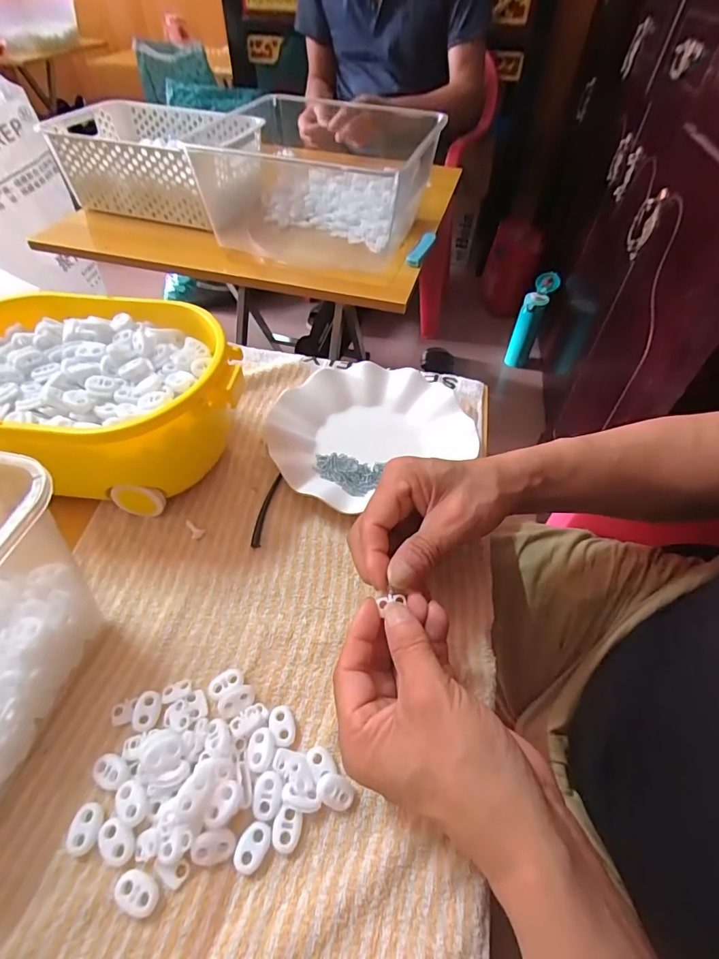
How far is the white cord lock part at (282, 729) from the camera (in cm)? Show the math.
Edges: (281, 705), (281, 747)
True span ≈ 2.6 cm
Apparent span = 747 - 705 = 42 px
Focal length ≈ 450 px
Depth = focal length · true span / apparent span = 450 · 2.6 / 42 = 27.9 cm
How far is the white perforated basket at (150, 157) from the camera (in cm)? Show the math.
Edges: (40, 123), (210, 230)
True span ≈ 33.2 cm
Apparent span = √((210 - 40)² + (230 - 123)²) = 201 px
Depth = focal length · true span / apparent span = 450 · 33.2 / 201 = 74.3 cm
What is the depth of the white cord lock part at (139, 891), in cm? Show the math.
Edges: (136, 868), (136, 919)
True span ≈ 2.5 cm
Apparent span = 919 - 868 = 51 px
Depth = focal length · true span / apparent span = 450 · 2.5 / 51 = 22.1 cm
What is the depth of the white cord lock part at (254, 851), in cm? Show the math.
Edges: (265, 823), (240, 873)
True span ≈ 3.0 cm
Apparent span = √((265 - 240)² + (873 - 823)²) = 56 px
Depth = focal length · true span / apparent span = 450 · 3.0 / 56 = 24.1 cm
